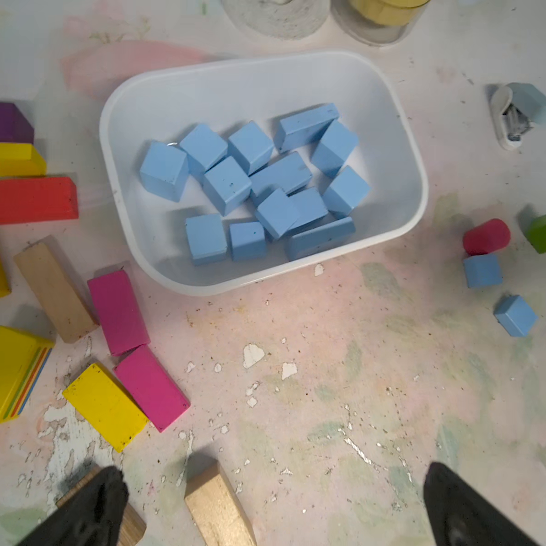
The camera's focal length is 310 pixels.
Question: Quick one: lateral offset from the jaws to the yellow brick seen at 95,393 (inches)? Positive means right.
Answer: -5.3

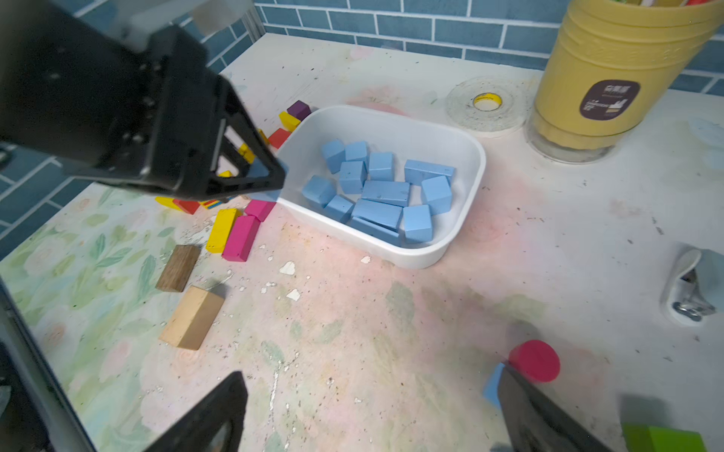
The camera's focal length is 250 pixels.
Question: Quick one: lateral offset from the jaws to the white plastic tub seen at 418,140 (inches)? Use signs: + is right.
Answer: 2.6

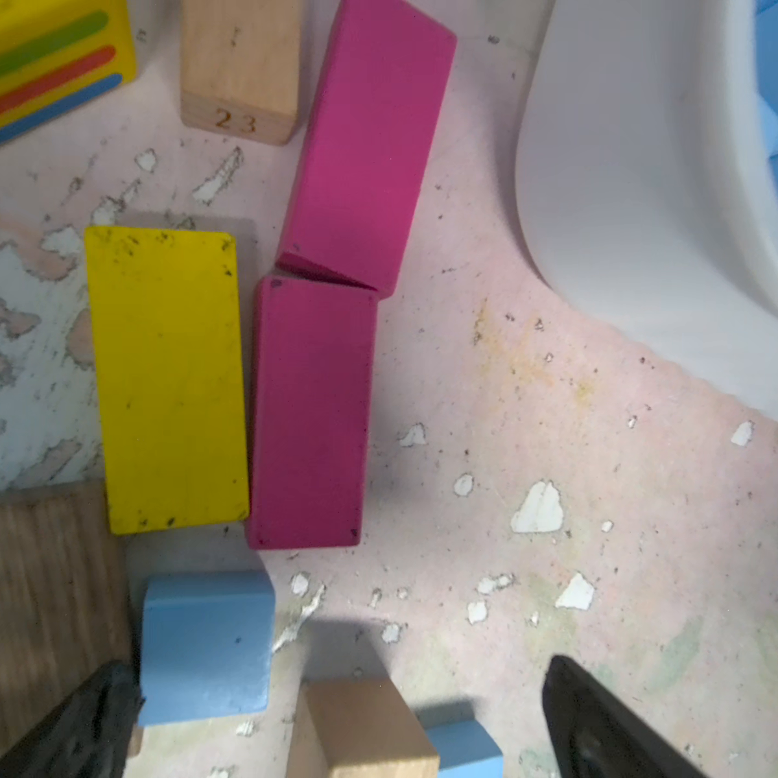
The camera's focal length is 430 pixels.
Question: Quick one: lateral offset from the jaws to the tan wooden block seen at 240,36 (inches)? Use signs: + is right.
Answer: -0.8

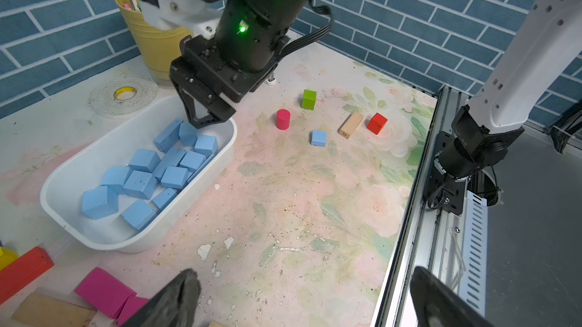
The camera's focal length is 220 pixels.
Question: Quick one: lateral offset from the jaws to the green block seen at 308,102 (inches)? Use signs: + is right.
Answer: 0.5

